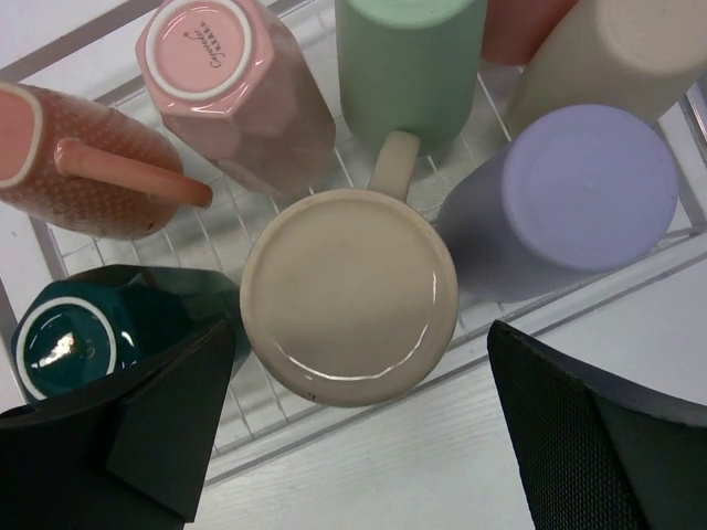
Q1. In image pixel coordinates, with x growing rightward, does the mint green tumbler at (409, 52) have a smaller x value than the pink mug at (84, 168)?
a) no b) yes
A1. a

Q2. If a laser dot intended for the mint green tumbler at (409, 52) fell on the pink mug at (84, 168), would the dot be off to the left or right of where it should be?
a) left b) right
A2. a

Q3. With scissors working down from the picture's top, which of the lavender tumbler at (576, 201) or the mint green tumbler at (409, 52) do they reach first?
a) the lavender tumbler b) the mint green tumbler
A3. b

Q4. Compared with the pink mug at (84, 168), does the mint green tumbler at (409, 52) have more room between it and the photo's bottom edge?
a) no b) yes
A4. b

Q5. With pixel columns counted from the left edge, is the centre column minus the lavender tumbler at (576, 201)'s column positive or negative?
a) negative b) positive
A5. a

